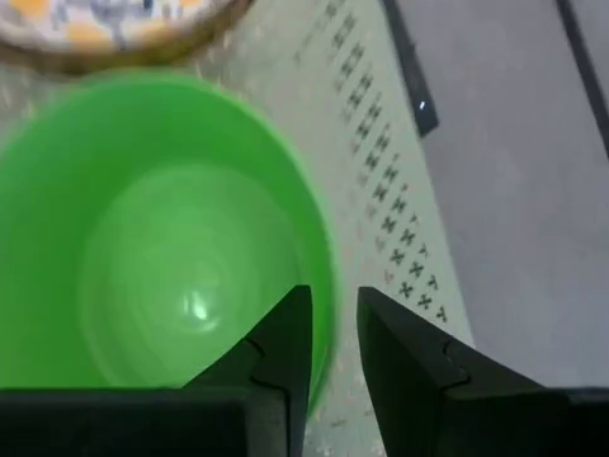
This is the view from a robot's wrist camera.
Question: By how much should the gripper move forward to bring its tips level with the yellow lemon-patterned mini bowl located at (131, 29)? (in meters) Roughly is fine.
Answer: 0.07

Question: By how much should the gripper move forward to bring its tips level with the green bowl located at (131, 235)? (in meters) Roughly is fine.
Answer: 0.06

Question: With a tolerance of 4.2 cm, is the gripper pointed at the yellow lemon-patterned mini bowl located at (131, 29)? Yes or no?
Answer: no

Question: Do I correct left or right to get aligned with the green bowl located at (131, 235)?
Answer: left

